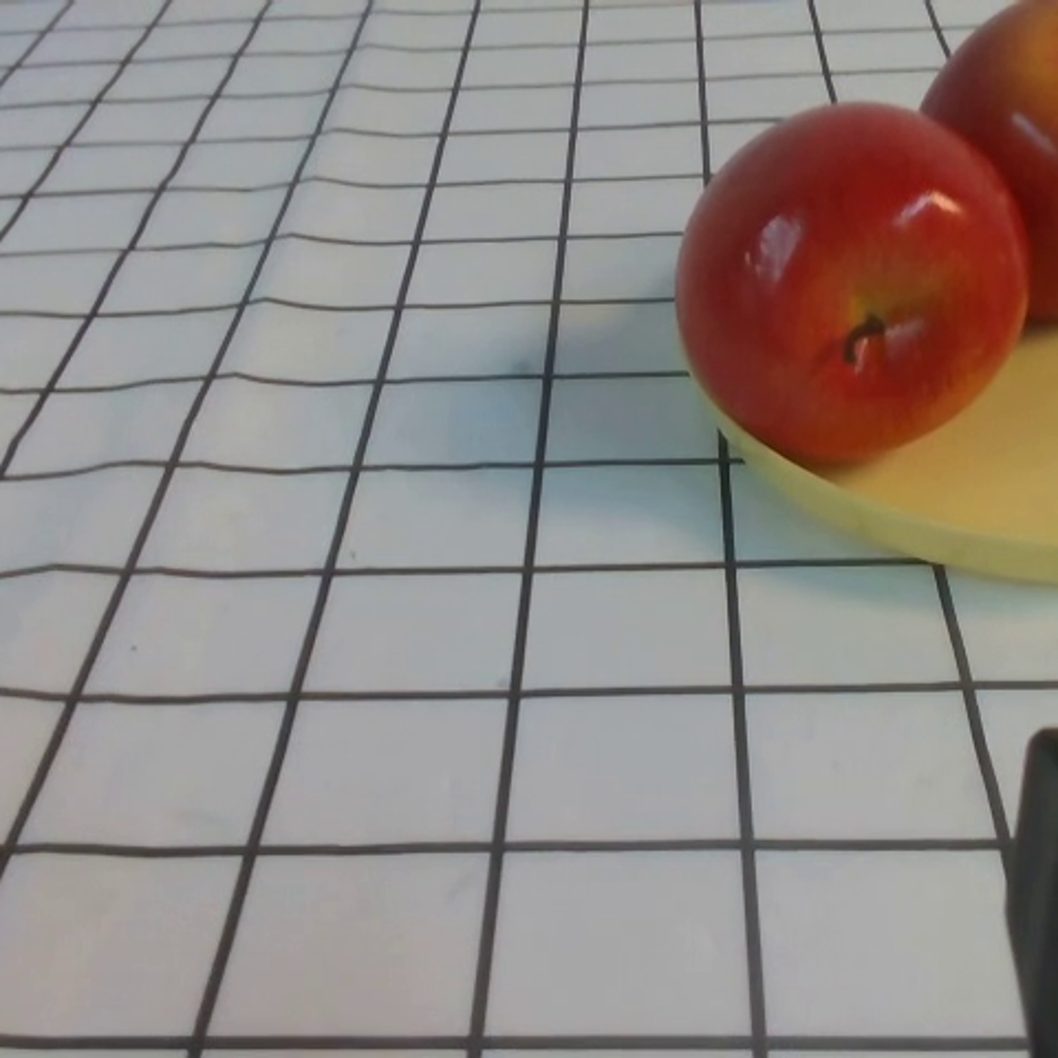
Suppose the apple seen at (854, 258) gets nudged to the right in the picture; would it end up more centred? -> no
To put the apple at the image centre by turning the camera, should the camera turn left or right? -> right
